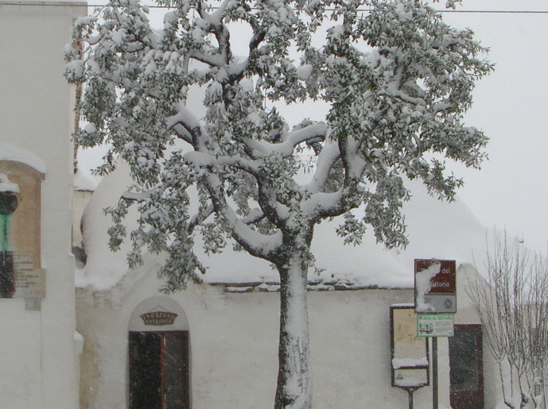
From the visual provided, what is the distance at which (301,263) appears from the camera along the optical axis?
12546 mm

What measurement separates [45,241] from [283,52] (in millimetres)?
5766

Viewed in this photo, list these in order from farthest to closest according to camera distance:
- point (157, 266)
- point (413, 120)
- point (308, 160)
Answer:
point (157, 266) > point (308, 160) > point (413, 120)

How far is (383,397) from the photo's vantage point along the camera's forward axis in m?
17.3

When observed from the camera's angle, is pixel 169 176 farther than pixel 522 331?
No

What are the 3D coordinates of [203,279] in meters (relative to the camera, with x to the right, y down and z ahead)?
(-1.24, 1.33, 17.12)

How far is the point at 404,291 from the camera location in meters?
17.6

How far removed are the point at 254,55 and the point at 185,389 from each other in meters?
7.35

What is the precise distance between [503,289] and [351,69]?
5933 mm

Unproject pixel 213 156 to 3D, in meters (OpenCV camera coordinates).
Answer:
(-0.76, -0.61, 12.19)

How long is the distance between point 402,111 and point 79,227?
31.3 ft

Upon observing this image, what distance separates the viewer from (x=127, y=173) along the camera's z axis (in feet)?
61.9

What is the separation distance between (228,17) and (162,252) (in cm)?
623

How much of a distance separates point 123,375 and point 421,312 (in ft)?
22.3

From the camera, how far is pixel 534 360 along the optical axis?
14.8m

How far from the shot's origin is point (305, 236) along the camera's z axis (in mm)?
12489

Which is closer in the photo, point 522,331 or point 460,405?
point 522,331

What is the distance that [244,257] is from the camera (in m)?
17.7

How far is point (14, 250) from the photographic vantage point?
15281 millimetres

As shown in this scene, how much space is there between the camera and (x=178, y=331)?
56.2ft

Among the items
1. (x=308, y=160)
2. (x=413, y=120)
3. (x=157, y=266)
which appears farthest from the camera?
(x=157, y=266)

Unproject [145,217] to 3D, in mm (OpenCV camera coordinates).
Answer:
(-1615, 160, 12172)
